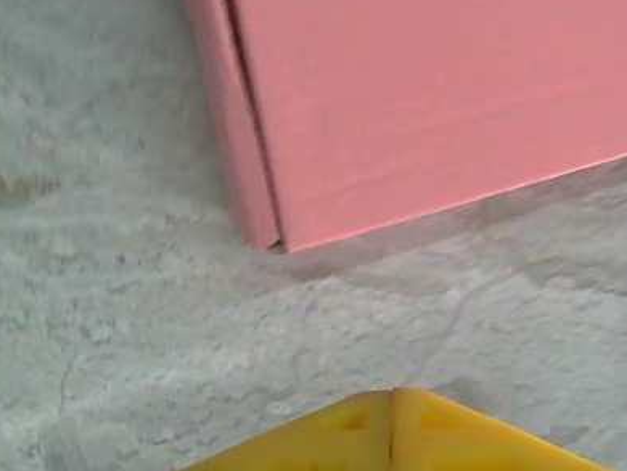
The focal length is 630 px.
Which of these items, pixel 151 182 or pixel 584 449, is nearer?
pixel 151 182

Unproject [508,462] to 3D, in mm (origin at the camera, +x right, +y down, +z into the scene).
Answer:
(22, 25, 70)

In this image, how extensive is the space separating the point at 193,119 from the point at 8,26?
0.041 m

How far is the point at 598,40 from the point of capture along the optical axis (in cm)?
14.4

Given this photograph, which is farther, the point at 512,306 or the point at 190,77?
the point at 512,306

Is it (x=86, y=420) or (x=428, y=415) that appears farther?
(x=86, y=420)

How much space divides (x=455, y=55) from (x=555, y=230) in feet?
0.255

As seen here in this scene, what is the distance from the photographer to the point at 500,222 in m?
0.180

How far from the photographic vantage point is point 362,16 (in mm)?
126

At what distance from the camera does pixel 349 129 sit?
0.132 metres

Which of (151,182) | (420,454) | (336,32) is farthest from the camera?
(151,182)

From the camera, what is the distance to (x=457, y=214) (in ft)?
0.573

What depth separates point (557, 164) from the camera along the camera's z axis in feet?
0.492

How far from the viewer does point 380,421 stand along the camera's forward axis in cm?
8.0

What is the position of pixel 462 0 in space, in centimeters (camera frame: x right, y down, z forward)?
(3.2, -5.1, 13.1)

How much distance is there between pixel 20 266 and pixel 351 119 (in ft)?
0.257

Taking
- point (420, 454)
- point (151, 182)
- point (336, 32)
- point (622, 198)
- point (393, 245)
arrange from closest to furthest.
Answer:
point (420, 454)
point (336, 32)
point (151, 182)
point (393, 245)
point (622, 198)

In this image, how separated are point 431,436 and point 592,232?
0.139 meters

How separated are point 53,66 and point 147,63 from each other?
19mm

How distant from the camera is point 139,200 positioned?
0.487ft

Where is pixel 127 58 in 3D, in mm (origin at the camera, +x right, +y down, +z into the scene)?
(-41, -39, 141)

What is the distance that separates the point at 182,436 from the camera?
0.163m

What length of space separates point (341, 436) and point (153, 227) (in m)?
0.088
